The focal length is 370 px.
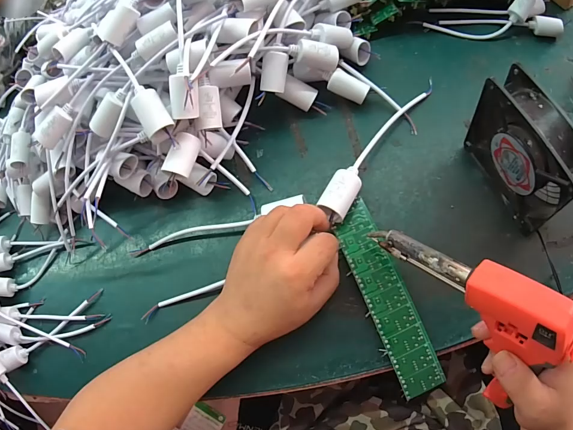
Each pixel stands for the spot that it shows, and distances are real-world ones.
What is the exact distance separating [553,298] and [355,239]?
0.194m

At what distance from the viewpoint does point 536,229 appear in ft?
0.970

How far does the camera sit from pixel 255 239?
1.006 ft

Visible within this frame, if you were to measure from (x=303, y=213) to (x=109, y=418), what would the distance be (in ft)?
0.827

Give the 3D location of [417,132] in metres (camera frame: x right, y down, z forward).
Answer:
(0.144, -0.087, 0.378)

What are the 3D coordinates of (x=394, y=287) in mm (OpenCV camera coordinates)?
(98, 66, 320)

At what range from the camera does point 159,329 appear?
1.214 ft

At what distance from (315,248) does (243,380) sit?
0.513 ft

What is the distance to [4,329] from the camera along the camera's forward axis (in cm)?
37.3

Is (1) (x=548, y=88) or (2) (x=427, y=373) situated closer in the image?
(2) (x=427, y=373)

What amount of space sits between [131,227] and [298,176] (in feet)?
0.697

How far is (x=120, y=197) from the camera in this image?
0.434 meters

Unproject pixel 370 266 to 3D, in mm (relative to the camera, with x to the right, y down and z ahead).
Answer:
(77, 48, 330)

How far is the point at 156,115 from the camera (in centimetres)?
31.4

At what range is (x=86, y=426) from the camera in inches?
10.15

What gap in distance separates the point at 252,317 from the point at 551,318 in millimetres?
221

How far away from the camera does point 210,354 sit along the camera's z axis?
29.0 cm

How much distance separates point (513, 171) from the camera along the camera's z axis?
11.28 inches

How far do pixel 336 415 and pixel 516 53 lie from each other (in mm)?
513
